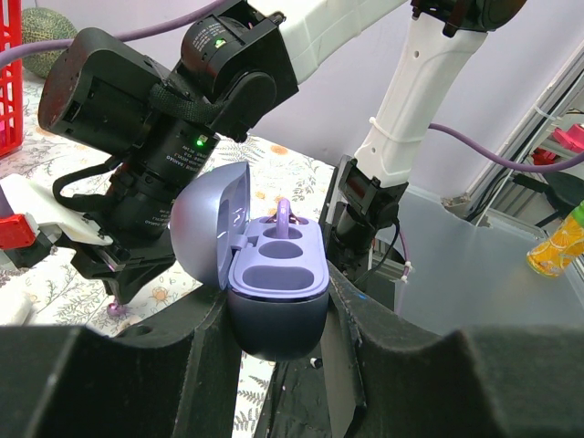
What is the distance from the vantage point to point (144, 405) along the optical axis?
0.166ft

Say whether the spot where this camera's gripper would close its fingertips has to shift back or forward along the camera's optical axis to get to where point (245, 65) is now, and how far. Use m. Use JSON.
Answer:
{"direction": "forward", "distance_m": 0.093}

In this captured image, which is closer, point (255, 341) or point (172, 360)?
point (172, 360)

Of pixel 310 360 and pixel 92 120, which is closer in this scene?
pixel 92 120

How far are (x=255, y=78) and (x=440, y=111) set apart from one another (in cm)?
58.0

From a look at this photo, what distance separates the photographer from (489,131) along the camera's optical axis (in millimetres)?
703

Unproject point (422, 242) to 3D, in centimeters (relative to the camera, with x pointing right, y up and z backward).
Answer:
(25.2, -3.7, -65.6)

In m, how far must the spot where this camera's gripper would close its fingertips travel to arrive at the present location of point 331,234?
0.429

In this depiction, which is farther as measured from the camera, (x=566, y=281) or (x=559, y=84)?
(x=566, y=281)

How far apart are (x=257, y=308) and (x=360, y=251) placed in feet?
1.594

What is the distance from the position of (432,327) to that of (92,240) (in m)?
0.447

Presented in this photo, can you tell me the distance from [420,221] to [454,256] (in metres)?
0.096

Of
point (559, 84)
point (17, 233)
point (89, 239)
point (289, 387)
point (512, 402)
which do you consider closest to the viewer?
point (512, 402)

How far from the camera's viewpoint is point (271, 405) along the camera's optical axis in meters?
0.359

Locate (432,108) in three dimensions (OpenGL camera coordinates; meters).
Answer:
(0.165, 0.128, -0.399)

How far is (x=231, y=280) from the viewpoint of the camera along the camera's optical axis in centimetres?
9.1

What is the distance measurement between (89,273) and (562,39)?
2.536ft

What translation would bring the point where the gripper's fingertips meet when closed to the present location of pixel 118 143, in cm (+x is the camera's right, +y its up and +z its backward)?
(-11.0, 7.0, -8.9)

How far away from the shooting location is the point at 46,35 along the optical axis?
0.632 meters

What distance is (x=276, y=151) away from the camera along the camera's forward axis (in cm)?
74.9

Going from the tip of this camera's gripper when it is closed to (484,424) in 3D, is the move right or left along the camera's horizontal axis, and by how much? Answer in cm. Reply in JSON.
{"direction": "right", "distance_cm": 2.0}

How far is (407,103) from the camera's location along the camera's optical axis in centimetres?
39.1

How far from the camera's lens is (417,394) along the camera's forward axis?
0.048 metres

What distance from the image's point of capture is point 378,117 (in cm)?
43.1

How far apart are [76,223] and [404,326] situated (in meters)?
0.247

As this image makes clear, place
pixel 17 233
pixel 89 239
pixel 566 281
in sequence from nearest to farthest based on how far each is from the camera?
1. pixel 17 233
2. pixel 89 239
3. pixel 566 281

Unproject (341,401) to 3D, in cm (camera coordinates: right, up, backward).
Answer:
(1.4, -4.4, -8.6)
